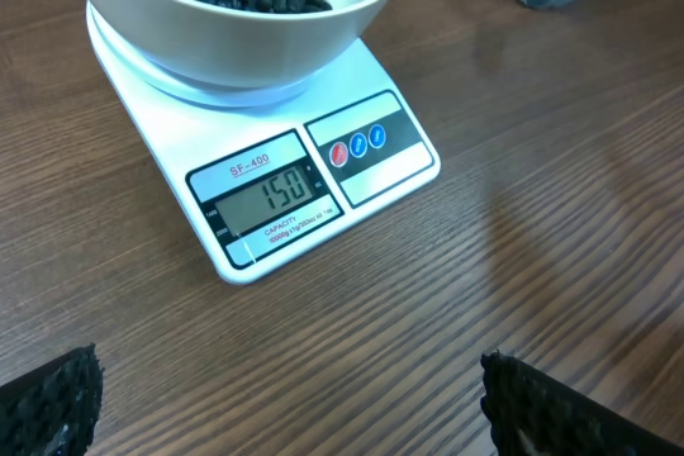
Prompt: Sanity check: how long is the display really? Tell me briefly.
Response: Roughly 2.0 in.

